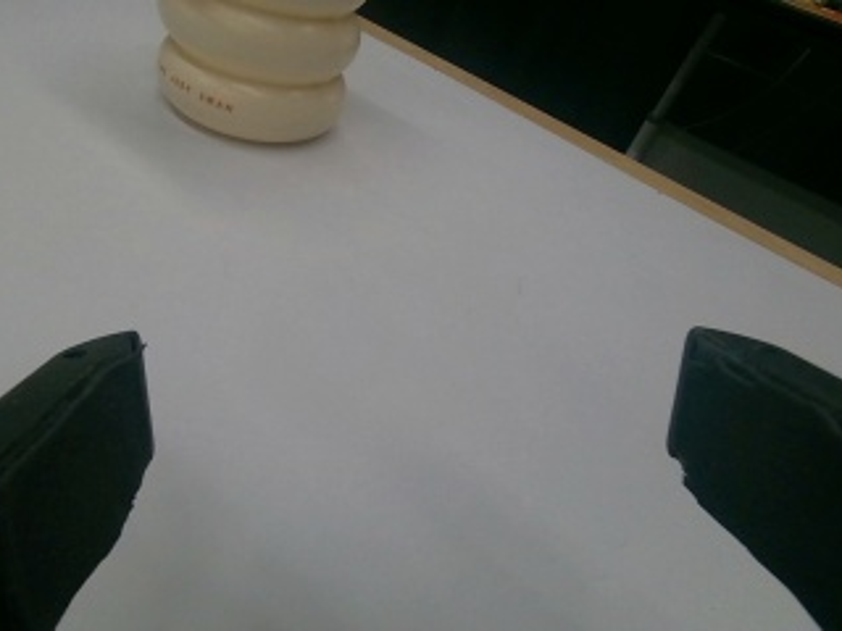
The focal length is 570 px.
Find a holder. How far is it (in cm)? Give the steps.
Pixel: (256, 72)
Endpoints: (161, 72), (343, 72)
Size in pixels = 343 - 161 = 182 px
True size ≈ 9.3 cm
Distance from the camera = focal length × true size / size in pixels = 570 × 9.3 / 182 = 29.1 cm
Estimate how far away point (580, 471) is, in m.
0.196
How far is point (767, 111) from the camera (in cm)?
148.2
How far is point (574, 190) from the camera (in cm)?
36.8
